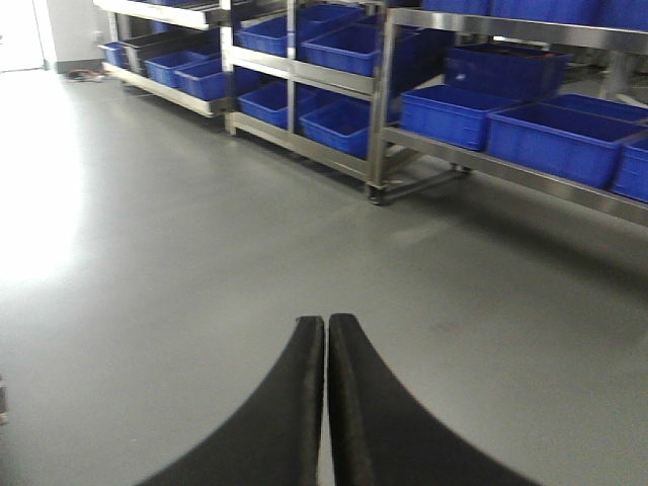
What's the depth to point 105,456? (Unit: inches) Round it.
Estimated at 46 in.
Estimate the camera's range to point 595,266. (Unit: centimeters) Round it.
About 199 cm.
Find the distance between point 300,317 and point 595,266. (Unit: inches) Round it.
That's roughly 47 in.
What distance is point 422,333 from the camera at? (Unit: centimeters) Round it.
About 159 cm from the camera.
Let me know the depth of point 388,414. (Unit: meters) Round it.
About 0.08 m from the camera.
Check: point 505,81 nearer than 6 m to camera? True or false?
true
